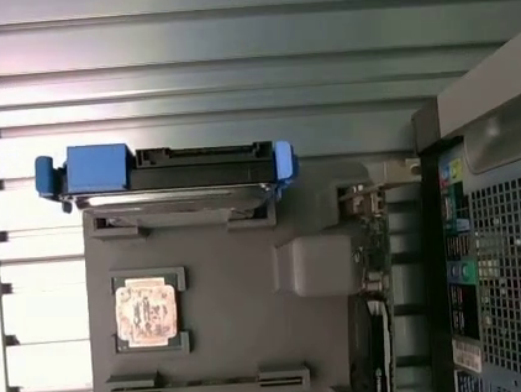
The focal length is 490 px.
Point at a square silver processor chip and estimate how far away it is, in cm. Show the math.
Position in the image: (145, 299)
Endpoints: (144, 279), (148, 347)
Size in pixels = sqrt((148 - 144)^2 + (347 - 279)^2) = 68 px
Real size ≈ 4.9 cm
Distance from the camera = focal length * real size / size in pixels = 490 * 4.9 / 68 = 35.3 cm
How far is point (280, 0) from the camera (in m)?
0.372
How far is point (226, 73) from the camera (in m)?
0.373
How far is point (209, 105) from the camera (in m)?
0.373
